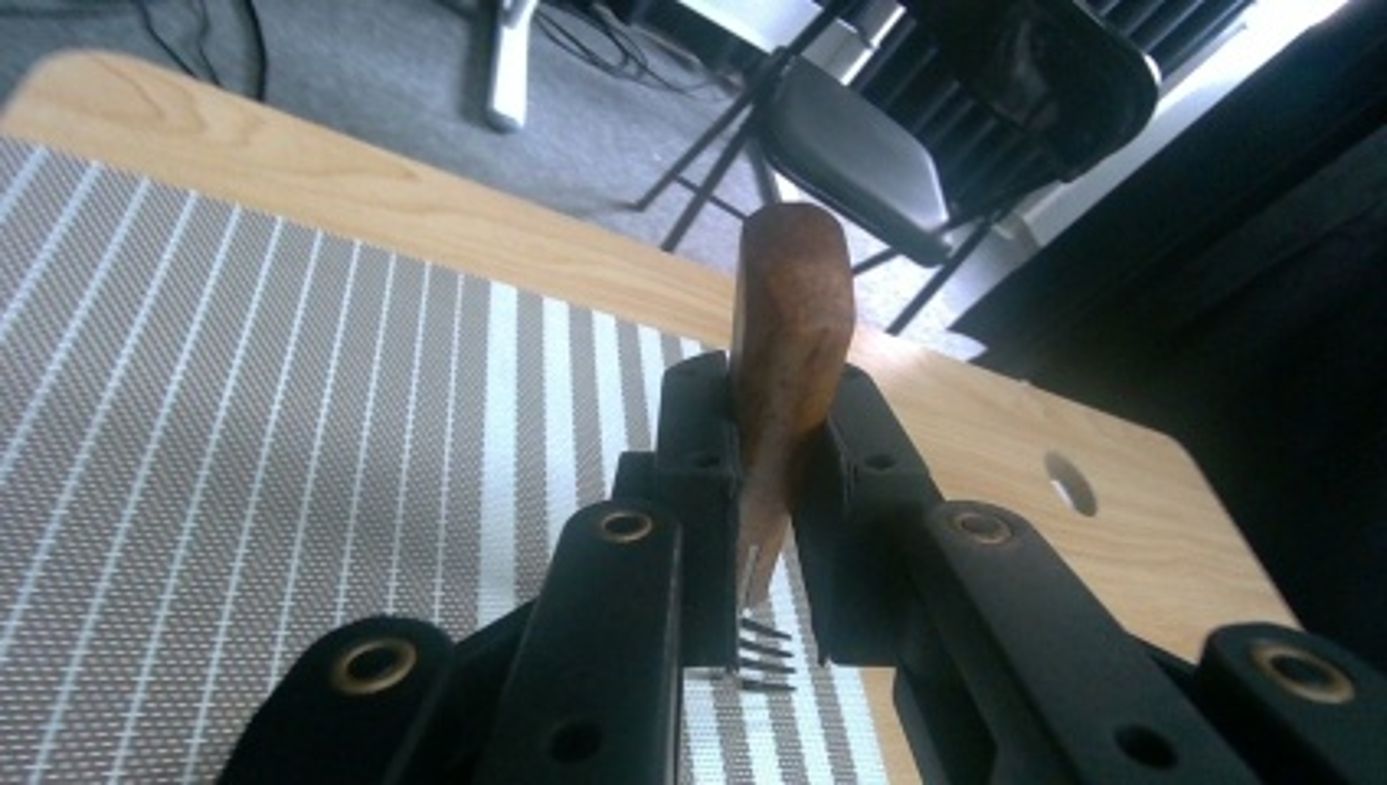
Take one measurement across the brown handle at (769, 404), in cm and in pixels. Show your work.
Real span ≈ 1.1 cm
Edges: (734, 402), (825, 409)
Span in the image = sqrt((825 - 734)^2 + (409 - 402)^2) = 91 px
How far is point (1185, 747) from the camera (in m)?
0.05
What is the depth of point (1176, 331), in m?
1.44
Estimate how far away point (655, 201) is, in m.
1.52
